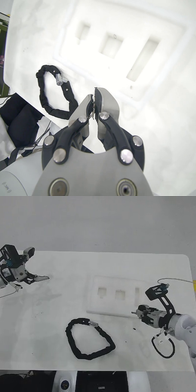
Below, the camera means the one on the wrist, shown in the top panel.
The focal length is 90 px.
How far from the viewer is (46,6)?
29.7 cm

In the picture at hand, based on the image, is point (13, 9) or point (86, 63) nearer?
point (86, 63)

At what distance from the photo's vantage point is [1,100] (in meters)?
1.135

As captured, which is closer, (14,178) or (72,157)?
(72,157)

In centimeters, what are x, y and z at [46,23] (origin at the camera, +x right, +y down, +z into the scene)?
(-20.2, -29.0, 31.2)

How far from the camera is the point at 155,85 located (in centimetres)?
18.6

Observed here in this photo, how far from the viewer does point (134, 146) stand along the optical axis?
0.222 ft

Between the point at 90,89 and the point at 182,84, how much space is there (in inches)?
9.56

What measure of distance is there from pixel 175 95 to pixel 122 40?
183mm

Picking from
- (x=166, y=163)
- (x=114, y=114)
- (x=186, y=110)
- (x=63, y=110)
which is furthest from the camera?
(x=63, y=110)

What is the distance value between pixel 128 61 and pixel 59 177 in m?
0.223

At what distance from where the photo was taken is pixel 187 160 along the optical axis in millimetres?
219

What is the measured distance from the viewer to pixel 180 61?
190 millimetres

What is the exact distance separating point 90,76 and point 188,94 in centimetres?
24.4

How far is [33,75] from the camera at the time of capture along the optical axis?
392 millimetres

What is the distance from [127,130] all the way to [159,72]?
0.183 meters

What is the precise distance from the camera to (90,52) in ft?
0.771

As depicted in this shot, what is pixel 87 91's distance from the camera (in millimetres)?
301

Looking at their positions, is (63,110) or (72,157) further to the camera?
(63,110)

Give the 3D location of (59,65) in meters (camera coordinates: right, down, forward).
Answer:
(-0.147, -0.122, 0.324)

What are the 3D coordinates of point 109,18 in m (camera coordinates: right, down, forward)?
(0.028, -0.193, 0.200)

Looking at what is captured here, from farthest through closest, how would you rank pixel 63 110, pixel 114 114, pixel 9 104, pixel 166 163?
1. pixel 9 104
2. pixel 63 110
3. pixel 166 163
4. pixel 114 114

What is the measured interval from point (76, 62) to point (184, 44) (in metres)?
0.253
